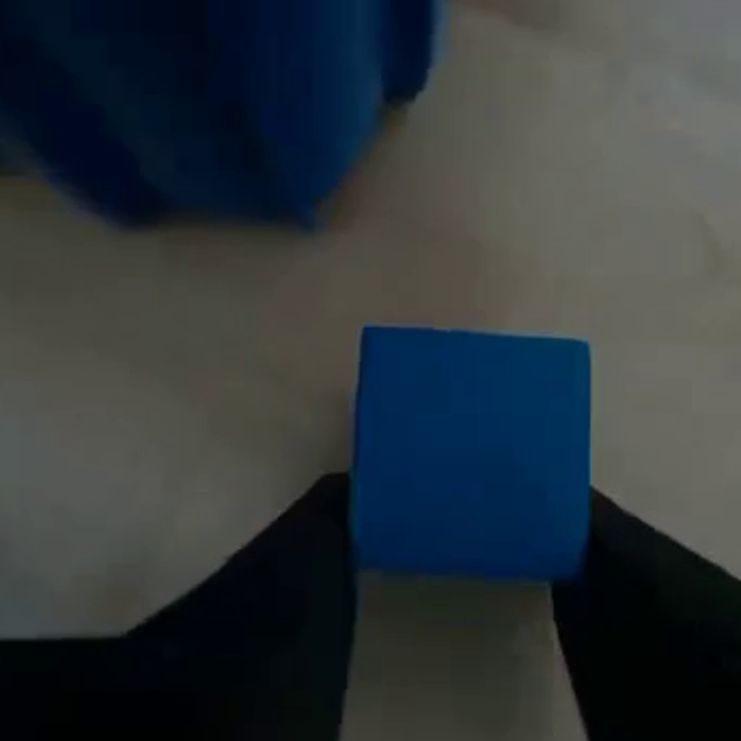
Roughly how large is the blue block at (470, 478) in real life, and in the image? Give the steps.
True span ≈ 2.9 cm
Edge pixels: (466, 573), (478, 335)
Span in pixels = √((478 - 466)² + (573 - 335)²) = 238 px
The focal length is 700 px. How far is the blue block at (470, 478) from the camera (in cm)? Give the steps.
Distance = focal length · true span / span in pixels = 700 · 2.9 / 238 = 8.5 cm
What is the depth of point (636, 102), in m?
0.124
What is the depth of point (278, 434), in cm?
11.2
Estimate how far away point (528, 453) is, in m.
0.085
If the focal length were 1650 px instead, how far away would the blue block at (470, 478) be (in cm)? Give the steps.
Distance = focal length · true span / span in pixels = 1650 · 2.9 / 238 = 20.1 cm
